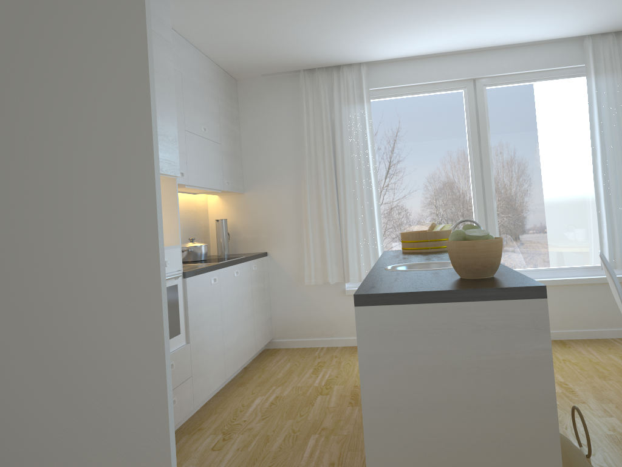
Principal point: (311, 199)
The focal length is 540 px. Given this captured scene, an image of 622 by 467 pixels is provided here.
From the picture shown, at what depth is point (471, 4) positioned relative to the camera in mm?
3914

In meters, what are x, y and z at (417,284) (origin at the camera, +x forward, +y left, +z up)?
(1.92, -0.38, -0.30)

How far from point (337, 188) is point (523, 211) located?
1753 millimetres

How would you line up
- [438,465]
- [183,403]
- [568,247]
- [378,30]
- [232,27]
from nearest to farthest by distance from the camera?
[438,465] < [183,403] < [232,27] < [378,30] < [568,247]

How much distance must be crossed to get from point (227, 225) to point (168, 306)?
2.15 meters

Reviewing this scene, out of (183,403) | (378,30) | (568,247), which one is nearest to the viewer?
(183,403)

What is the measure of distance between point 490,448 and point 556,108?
13.4 feet

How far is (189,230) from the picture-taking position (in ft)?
16.3

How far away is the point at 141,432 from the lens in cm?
94

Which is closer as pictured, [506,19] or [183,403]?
[183,403]

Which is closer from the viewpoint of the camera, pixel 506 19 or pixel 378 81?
pixel 506 19

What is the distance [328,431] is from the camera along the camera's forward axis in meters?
3.09

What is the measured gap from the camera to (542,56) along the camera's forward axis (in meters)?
4.96

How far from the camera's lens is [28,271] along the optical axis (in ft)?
3.23

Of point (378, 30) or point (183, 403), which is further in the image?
point (378, 30)

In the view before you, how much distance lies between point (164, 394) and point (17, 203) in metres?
0.44

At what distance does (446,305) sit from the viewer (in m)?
1.72

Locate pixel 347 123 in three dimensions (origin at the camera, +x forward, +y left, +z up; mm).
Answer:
(5179, -354, 729)

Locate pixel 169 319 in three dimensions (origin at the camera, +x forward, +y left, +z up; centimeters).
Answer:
(315, 83, -70)

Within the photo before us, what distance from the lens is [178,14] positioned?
3.73 meters

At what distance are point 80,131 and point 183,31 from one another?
10.9 feet

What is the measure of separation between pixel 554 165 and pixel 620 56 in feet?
3.61

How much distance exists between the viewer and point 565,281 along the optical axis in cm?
481
